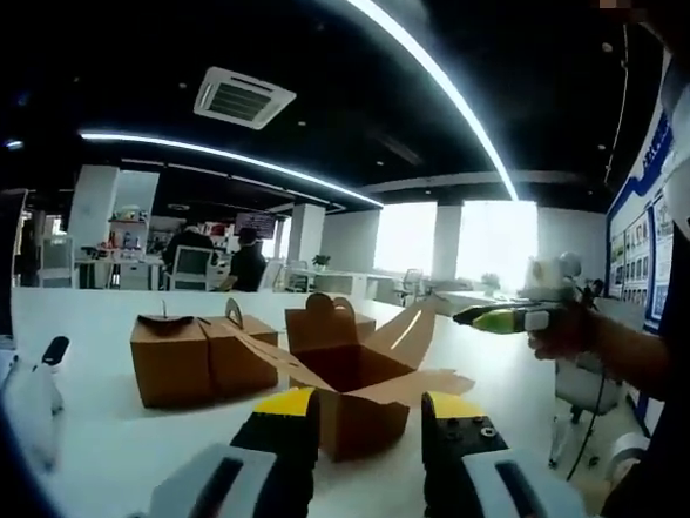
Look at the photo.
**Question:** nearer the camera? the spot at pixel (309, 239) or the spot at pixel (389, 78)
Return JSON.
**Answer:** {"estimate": "spot at pixel (389, 78)"}

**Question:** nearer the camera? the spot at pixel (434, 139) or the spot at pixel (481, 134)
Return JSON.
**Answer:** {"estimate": "spot at pixel (481, 134)"}

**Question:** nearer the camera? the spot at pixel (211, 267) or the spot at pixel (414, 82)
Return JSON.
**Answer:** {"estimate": "spot at pixel (414, 82)"}

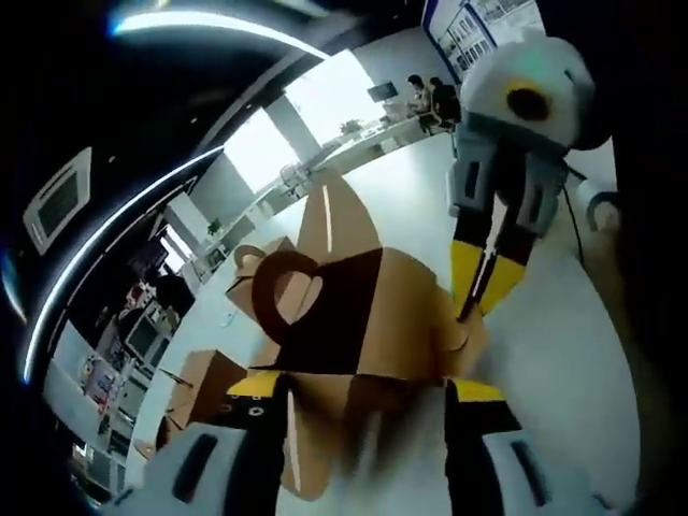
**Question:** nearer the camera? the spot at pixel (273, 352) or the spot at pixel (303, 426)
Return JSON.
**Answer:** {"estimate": "spot at pixel (303, 426)"}

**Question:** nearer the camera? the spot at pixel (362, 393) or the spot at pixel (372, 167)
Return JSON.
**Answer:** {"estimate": "spot at pixel (362, 393)"}

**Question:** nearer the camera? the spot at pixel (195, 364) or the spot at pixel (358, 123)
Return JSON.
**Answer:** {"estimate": "spot at pixel (195, 364)"}

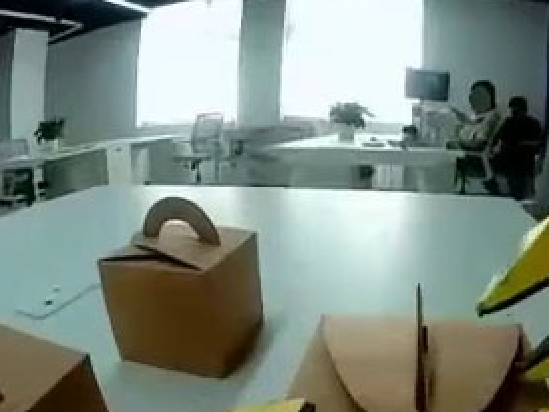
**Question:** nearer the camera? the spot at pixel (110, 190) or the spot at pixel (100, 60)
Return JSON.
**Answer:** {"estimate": "spot at pixel (110, 190)"}

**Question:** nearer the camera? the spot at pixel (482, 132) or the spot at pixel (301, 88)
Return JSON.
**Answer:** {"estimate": "spot at pixel (482, 132)"}

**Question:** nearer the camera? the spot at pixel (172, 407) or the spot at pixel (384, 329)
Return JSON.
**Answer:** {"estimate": "spot at pixel (384, 329)"}

